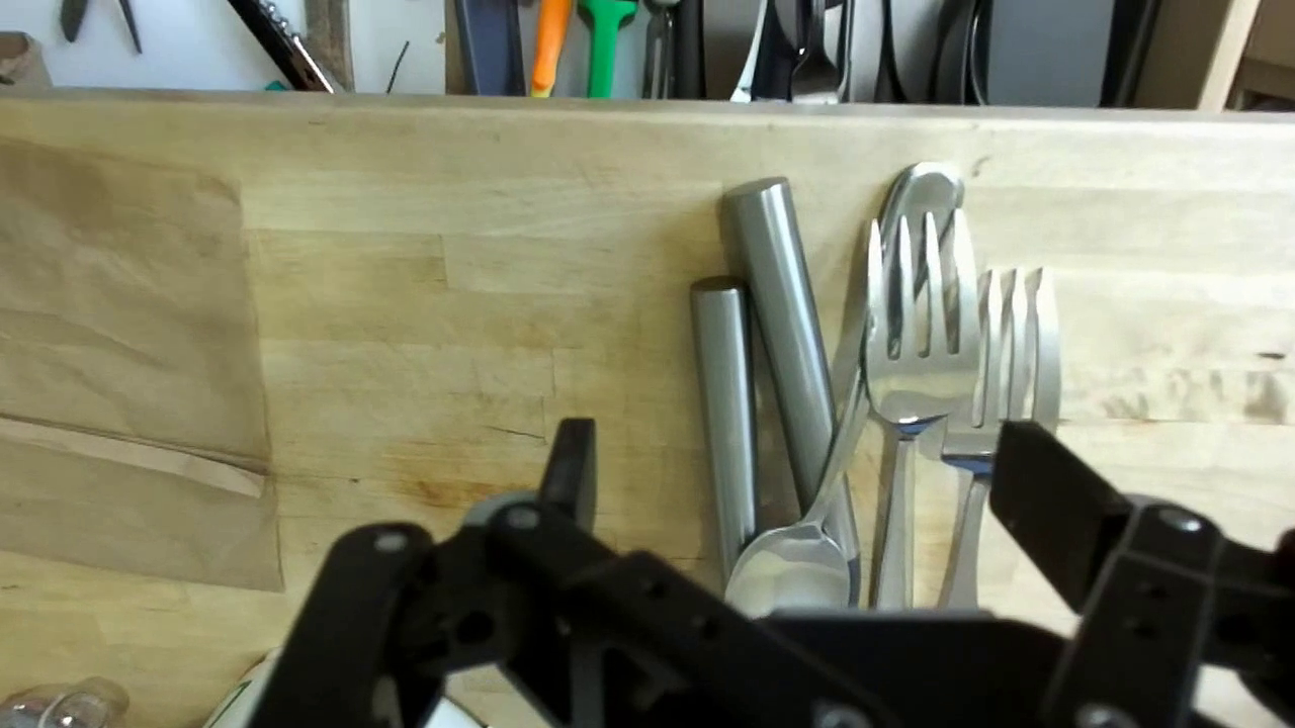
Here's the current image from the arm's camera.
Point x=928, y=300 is 0.015 m above the counter.
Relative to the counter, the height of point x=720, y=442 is 0.023 m.
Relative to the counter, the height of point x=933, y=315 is 0.019 m.
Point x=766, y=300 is 0.017 m above the counter.
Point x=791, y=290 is 0.019 m above the counter.
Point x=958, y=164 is 0.000 m above the counter.
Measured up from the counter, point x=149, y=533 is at 0.000 m.
